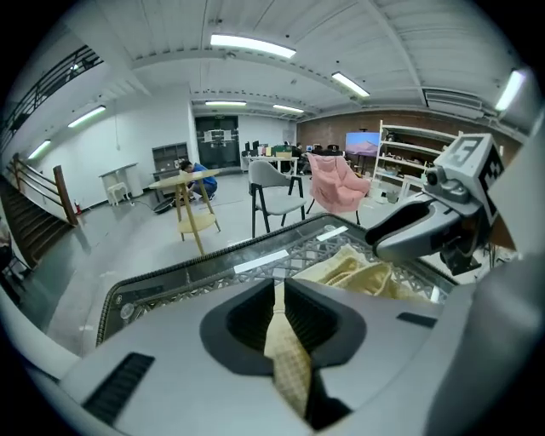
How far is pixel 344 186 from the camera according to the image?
1.651 meters

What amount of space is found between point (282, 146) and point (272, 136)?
3140 millimetres

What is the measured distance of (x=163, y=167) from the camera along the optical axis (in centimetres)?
239.2

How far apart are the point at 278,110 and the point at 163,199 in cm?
509.5

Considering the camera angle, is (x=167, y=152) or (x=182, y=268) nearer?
(x=182, y=268)

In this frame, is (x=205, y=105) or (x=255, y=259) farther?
(x=205, y=105)

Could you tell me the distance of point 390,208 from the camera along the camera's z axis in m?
2.237

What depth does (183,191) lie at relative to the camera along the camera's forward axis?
2.839ft

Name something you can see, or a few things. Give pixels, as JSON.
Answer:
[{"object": "wooden stool", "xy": [196, 217]}, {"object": "pink-draped chair", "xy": [337, 183]}, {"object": "yellow cloth", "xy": [287, 357]}, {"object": "grey chair", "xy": [277, 192]}]

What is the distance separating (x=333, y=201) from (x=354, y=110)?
432.2cm

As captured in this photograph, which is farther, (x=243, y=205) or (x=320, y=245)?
(x=243, y=205)

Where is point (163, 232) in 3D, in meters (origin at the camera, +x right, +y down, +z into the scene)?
(-1.488, 0.195, 1.396)

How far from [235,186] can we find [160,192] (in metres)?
1.912

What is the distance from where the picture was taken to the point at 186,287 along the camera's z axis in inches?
7.25

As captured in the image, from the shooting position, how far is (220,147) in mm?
4656

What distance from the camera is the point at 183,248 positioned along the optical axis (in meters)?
1.183

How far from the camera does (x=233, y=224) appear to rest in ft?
5.463

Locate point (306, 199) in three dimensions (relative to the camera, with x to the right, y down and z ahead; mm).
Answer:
(622, -363, 2469)
